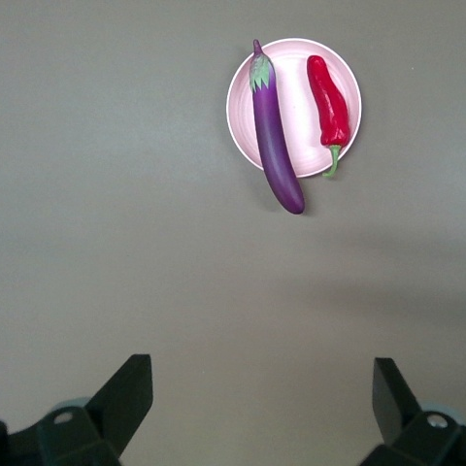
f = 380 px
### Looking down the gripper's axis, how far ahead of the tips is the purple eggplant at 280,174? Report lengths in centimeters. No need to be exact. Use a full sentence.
The fingertips would draw level with the purple eggplant at 280,174 after a forward move of 37cm.

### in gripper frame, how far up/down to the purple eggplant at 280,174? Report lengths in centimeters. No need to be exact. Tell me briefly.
Go 12cm up.

